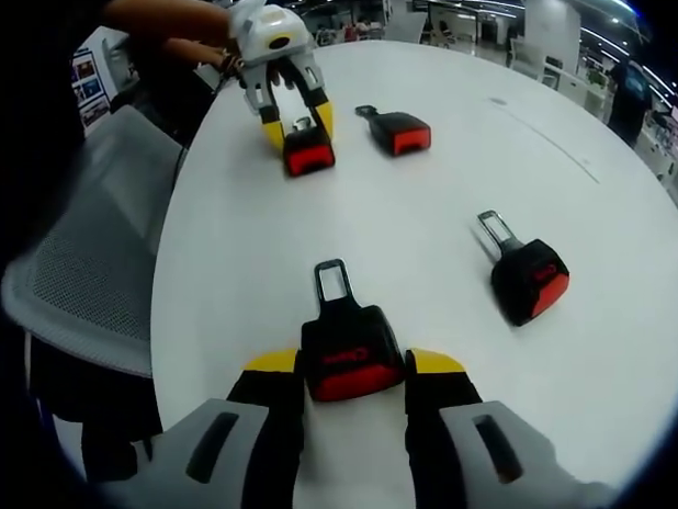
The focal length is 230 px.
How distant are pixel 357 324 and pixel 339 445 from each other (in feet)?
0.248

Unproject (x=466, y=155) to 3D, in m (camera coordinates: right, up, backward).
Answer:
(0.140, 0.109, -0.210)

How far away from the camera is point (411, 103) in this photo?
0.306m

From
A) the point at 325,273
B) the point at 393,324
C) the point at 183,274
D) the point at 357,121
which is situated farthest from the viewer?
the point at 357,121

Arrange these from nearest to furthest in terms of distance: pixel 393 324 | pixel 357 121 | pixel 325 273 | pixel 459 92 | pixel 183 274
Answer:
pixel 393 324
pixel 325 273
pixel 183 274
pixel 357 121
pixel 459 92

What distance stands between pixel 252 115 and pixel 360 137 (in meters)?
0.303

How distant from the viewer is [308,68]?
0.217 meters

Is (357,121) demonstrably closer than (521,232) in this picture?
No

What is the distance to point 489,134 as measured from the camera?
23.1cm

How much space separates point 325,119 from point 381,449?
1.032 ft

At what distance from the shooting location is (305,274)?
0.167 m

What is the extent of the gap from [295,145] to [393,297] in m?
0.179

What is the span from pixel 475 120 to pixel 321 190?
258 mm

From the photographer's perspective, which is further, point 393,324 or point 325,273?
point 325,273

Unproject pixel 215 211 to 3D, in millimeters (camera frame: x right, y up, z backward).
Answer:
(-142, 49, -237)

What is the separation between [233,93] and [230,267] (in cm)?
88.5

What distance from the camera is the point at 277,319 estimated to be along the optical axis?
0.151m

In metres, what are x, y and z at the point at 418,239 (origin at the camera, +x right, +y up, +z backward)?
(0.059, 0.011, -0.165)

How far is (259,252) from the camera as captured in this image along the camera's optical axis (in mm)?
188

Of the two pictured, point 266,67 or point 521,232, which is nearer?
point 521,232

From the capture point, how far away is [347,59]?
2.150 ft

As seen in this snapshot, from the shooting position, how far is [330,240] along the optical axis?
0.179 m

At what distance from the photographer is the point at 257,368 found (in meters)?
0.087
